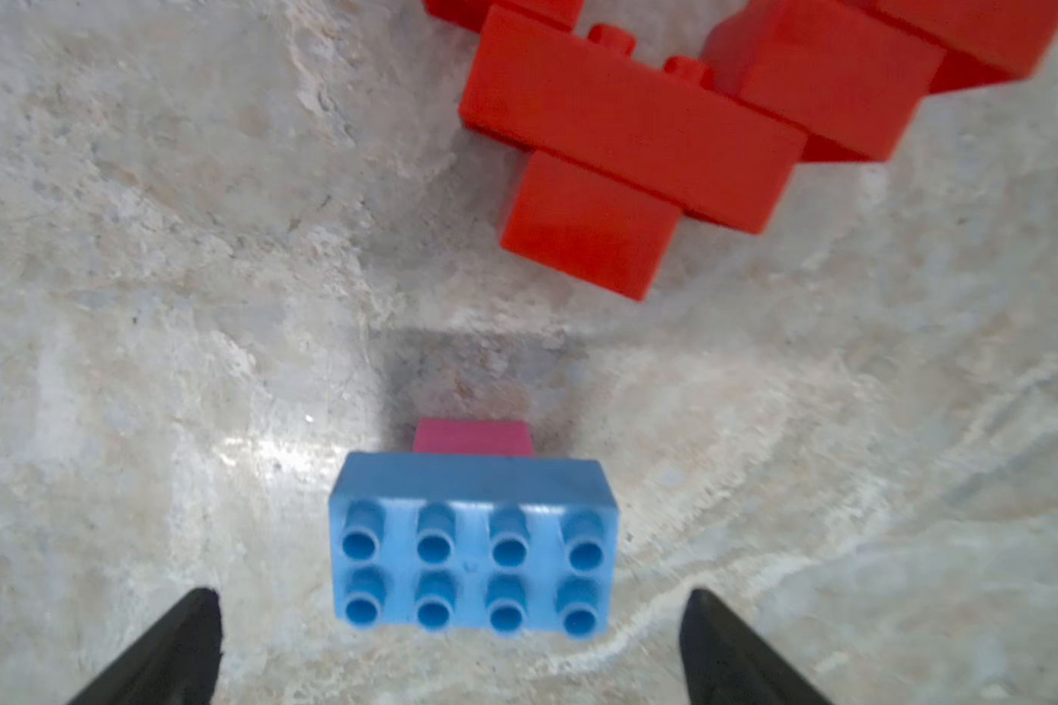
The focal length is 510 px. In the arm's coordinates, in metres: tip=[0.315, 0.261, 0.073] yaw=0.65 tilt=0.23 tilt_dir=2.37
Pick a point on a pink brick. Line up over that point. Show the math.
Pink brick: pixel (473, 437)
Where the gripper would land: (468, 547)
Offset right in the image ≈ 0.000 m
Offset up in the image ≈ 0.011 m
Image right, in the arm's axes = (cos(yaw), sin(yaw)) = (cos(0.65), sin(0.65)) = (0.796, 0.605)
Image up, in the arm's axes = (-sin(yaw), cos(yaw)) = (-0.605, 0.796)
Move = offset right × image right + offset up × image up = 0.000 × (0.796, 0.605) + 0.011 × (-0.605, 0.796) = (-0.007, 0.009) m
New position = tip + move = (0.315, 0.261) + (-0.007, 0.009) = (0.308, 0.270) m
Distance to move = √((-0.007)² + 0.009²) = 0.011 m
Lined up to begin with (within 0.02 m)? 0.011 < 0.02, so yes
